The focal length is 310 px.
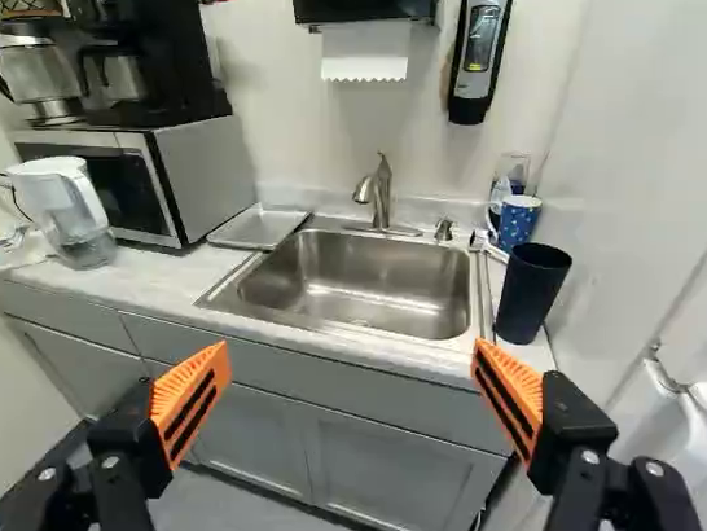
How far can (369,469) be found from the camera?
77.0 centimetres

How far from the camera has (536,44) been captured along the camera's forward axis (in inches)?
28.83

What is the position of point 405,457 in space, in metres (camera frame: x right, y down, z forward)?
(0.122, 0.450, 0.702)

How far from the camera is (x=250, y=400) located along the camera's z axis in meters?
0.777

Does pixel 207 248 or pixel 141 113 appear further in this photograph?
pixel 207 248

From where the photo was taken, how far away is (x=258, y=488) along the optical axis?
105.1cm

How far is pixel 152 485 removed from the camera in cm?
11.0

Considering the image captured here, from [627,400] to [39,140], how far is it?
1285 mm

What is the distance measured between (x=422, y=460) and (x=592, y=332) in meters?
0.472

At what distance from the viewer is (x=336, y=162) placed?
3.341 ft

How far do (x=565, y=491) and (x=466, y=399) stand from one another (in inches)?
20.71

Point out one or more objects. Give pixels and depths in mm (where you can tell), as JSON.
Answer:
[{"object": "faucet", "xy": [377, 191]}, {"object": "microwave", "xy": [200, 176], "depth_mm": 853}, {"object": "counter", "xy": [117, 294], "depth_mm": 705}, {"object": "sink", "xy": [355, 282], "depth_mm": 1016}, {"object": "patterned blue cup", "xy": [517, 220], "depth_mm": 778}]

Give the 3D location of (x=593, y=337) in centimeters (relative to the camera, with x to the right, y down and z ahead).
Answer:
(33.1, 10.0, 42.2)

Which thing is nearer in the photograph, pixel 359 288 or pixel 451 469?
pixel 451 469

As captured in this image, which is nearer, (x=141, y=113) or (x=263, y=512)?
(x=141, y=113)

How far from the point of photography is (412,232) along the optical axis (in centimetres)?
95.5

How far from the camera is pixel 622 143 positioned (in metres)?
0.438

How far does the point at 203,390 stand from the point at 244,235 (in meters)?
0.839
